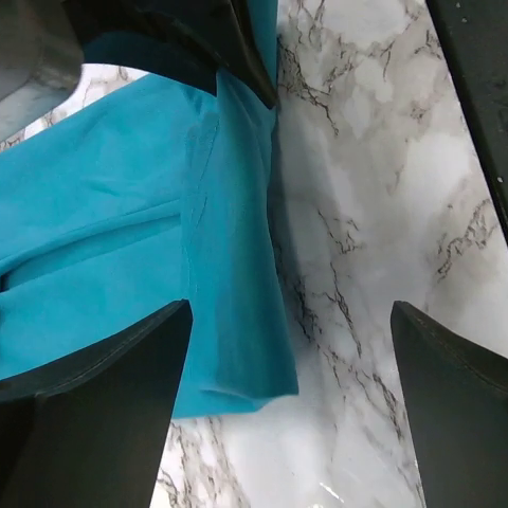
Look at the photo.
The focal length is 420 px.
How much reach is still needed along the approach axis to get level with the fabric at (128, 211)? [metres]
0.109 metres
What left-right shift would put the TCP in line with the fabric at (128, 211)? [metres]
left: 0.107 metres
